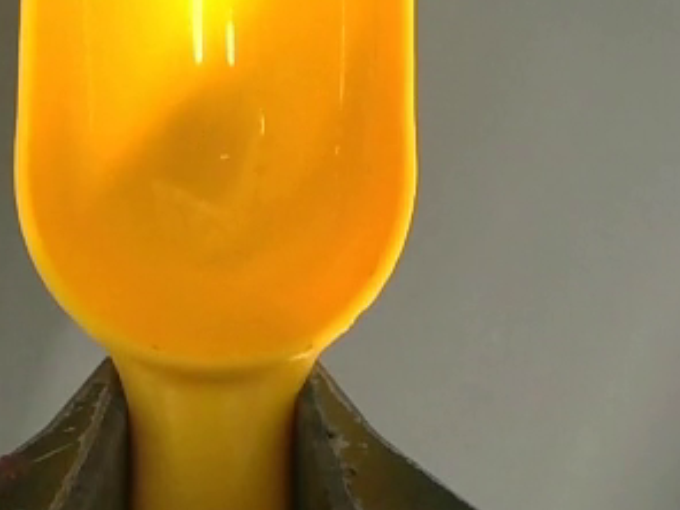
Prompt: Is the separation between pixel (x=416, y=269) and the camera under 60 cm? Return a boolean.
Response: True

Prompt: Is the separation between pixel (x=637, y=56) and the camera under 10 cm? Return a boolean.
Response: False

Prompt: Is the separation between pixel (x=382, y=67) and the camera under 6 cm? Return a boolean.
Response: False

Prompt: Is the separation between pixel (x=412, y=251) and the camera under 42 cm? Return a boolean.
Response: True

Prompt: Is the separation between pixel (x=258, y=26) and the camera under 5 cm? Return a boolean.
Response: False

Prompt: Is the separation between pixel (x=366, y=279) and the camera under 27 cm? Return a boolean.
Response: True

